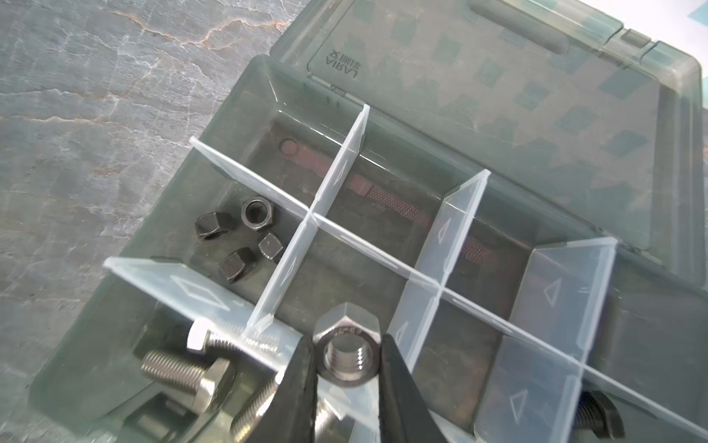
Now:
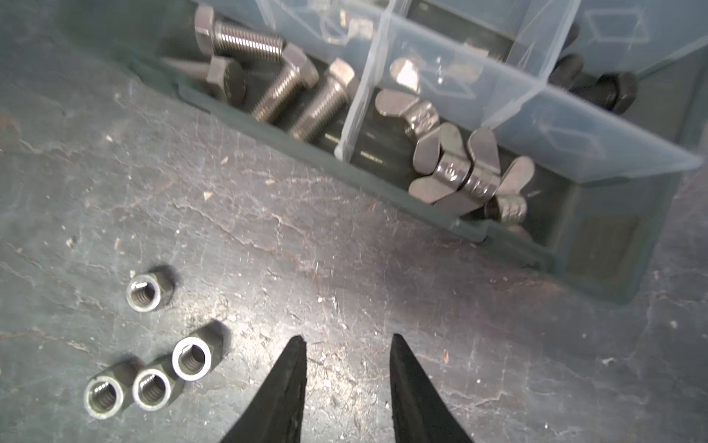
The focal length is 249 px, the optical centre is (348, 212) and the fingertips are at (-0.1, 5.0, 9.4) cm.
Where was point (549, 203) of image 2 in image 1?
out of view
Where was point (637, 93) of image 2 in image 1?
[624, 429]
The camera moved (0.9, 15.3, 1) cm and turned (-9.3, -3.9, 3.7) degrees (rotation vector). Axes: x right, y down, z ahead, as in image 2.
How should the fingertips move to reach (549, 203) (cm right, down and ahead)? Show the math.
Same point in image 1: out of view, so can't triangulate
Estimated depth ~ 15.7 cm
Right of the camera = (x - centre x) * depth / focal length = (549 - 348) * 15.7 / 249 = 12.7 cm
Down from the camera = (y - centre y) * depth / focal length = (203 - 212) * 15.7 / 249 = -0.6 cm
From the fingertips = (right, down, depth) - fingertips = (12.7, -0.6, 15.7) - (-0.1, 5.0, 9.4) = (12.8, -5.6, 6.3) cm
Would closing now pinch that exact spot? no
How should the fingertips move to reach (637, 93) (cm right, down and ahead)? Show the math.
Same point in image 1: (624, 429)
Lens distortion: small
Corrected for the turn = (624, 429) rotated by (9.3, 3.9, -3.7) degrees = (641, 362)
Disparity in y = 362 - 93 = 269 px
Pixels from centre = 362 - 212 = 150 px
Depth = (focal length * move down - pixels from centre * move ahead) / disparity = (249 * 15.3 - 150 * 1) / 269 = (3809.7 - 150) / 269 = 3659.7 / 269 = 13.6 cm
Right of the camera ~ 15.9 cm
Down from the camera ~ -6.1 cm
From the fingertips = (right, down, depth) - fingertips = (15.9, -6.1, 13.6) - (-0.1, 5.0, 9.4) = (16.0, -11.1, 4.2) cm
Would closing now pinch that exact spot? no
